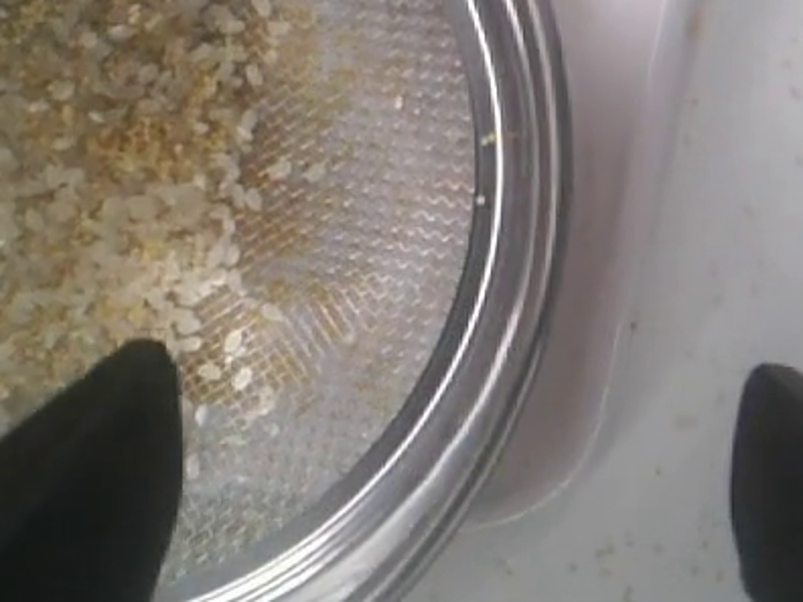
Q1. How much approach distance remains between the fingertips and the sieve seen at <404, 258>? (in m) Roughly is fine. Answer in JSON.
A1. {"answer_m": 0.10}

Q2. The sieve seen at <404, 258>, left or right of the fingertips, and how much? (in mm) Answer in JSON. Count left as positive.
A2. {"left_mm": 13}

